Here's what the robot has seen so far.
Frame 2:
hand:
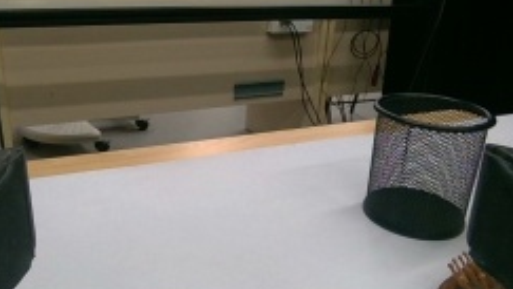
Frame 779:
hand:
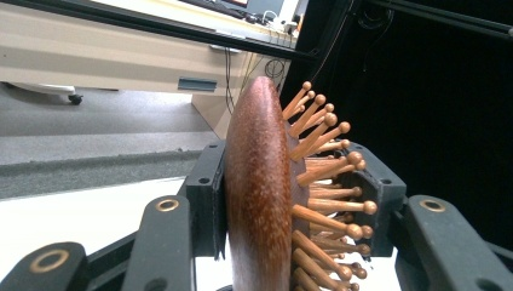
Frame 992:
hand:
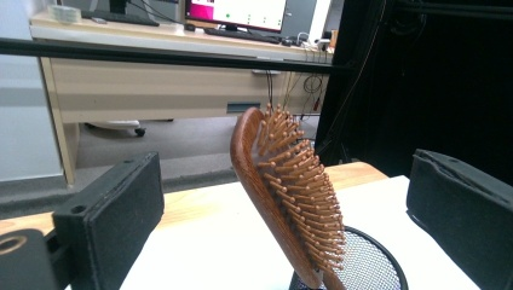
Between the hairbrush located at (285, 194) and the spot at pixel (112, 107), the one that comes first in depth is the hairbrush located at (285, 194).
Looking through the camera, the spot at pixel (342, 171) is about 0.58 m away.
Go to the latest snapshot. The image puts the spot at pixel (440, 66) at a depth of 1.17 m.
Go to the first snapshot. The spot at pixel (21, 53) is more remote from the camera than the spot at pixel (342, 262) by 0.96 m.
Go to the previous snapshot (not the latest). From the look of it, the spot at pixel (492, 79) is 0.89 m from the camera.
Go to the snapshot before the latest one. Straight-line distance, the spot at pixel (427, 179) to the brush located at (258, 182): 1.27 m.
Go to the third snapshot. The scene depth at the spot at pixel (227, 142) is 1.96 m.
